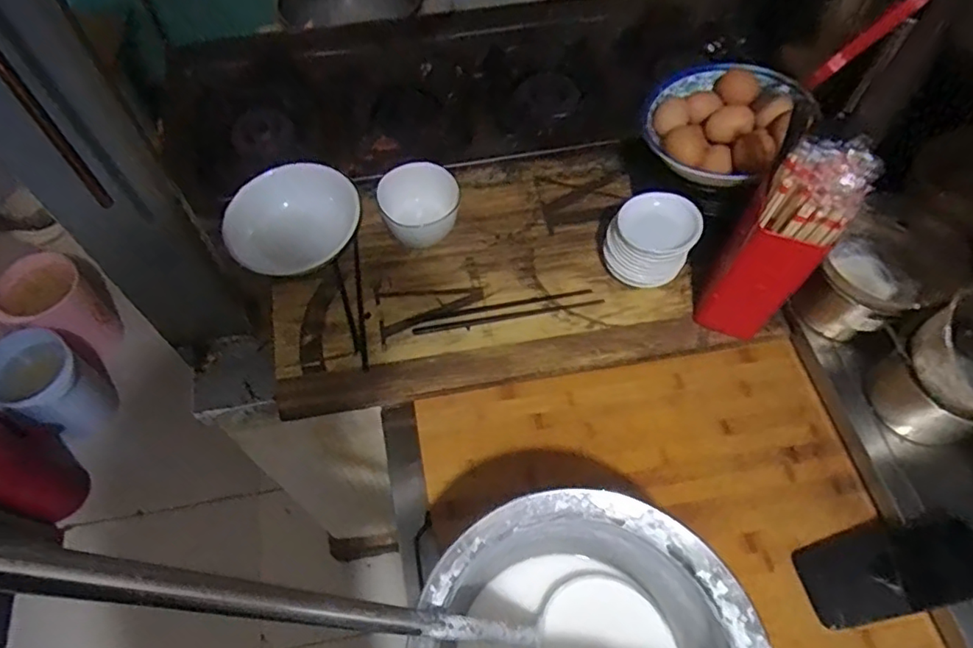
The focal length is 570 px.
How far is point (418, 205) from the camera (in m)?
0.688
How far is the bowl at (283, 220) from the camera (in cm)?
69.4
